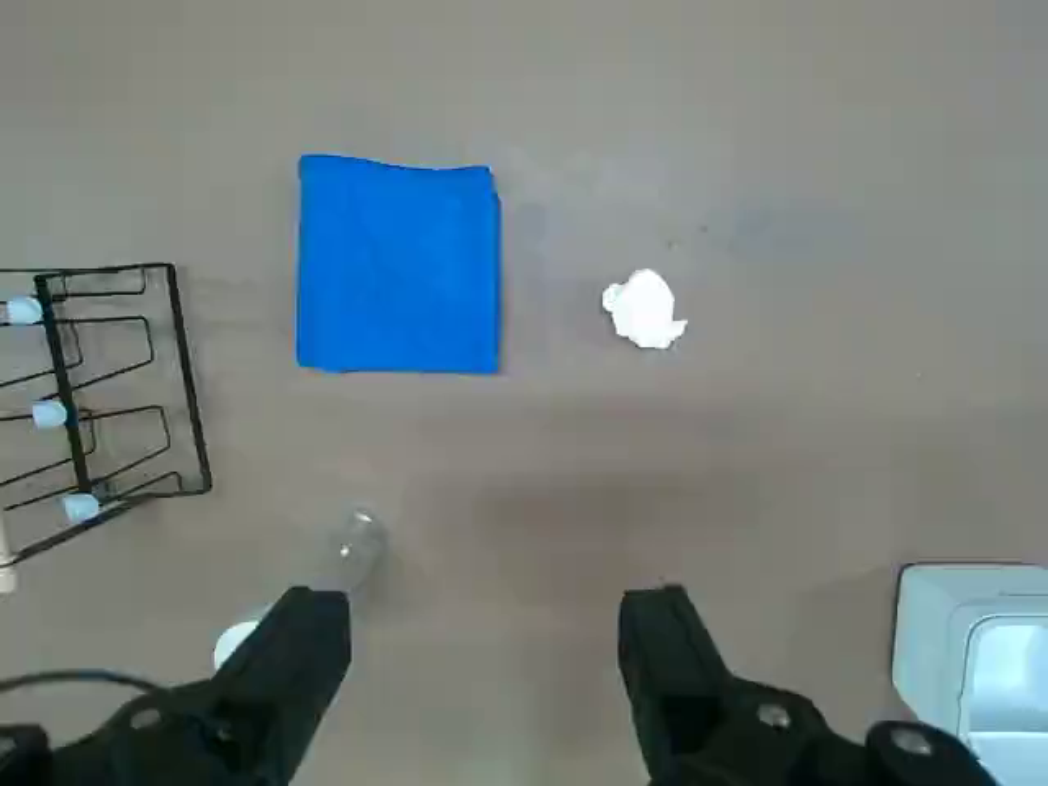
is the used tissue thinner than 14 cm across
yep
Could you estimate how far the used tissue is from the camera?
about 58.5 cm
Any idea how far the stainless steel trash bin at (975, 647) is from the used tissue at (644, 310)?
about 39.3 cm
